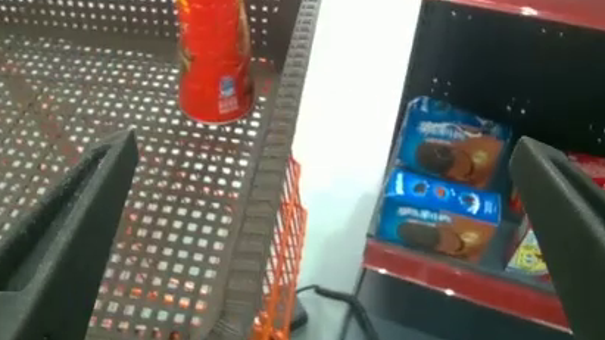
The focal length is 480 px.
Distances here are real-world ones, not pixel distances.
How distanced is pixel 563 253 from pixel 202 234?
25.4 centimetres

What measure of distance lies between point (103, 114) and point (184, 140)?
0.080 m

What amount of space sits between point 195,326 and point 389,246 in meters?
0.414

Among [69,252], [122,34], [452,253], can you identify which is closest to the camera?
[69,252]

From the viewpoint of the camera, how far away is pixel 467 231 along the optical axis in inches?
23.48

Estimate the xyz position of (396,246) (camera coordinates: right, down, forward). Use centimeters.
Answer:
(12.6, 10.3, 65.0)

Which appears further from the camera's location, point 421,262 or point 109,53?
point 421,262

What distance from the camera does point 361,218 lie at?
1328 millimetres

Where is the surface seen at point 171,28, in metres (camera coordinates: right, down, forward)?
(-0.126, -0.136, 0.458)

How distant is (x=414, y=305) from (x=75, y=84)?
86.5 cm

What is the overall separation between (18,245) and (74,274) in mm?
11

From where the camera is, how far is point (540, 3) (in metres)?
0.339

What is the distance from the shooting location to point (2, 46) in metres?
0.462

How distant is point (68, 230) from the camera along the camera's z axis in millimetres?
89

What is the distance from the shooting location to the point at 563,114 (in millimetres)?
689

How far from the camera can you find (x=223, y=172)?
36.3cm

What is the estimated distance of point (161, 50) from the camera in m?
0.459

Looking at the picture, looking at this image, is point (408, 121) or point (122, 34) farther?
point (408, 121)

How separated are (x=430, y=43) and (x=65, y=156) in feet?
1.769

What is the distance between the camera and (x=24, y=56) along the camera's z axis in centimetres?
45.3

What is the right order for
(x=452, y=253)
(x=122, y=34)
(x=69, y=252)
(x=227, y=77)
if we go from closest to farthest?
(x=69, y=252) < (x=227, y=77) < (x=122, y=34) < (x=452, y=253)

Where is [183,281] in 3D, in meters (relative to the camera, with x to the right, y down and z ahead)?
(-0.076, 0.071, 0.299)

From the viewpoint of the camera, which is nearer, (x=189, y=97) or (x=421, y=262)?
(x=189, y=97)
